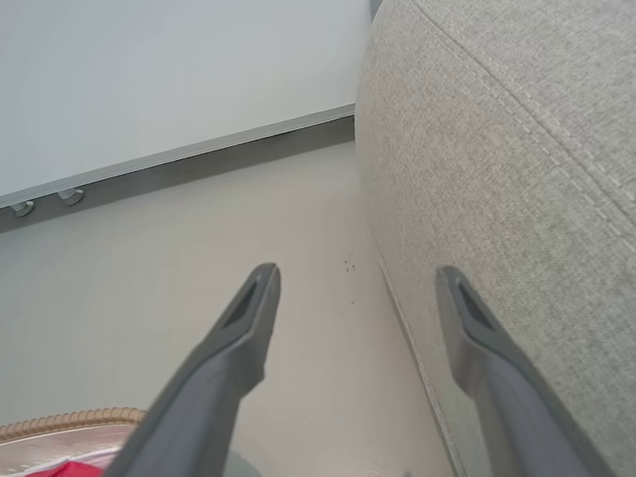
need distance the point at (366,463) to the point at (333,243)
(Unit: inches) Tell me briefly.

Close to 12.1 inches.

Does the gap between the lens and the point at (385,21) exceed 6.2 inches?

yes

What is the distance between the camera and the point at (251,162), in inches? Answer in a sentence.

Its depth is about 29.5 inches.

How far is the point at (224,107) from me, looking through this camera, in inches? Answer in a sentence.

It's roughly 24.7 inches from the lens.

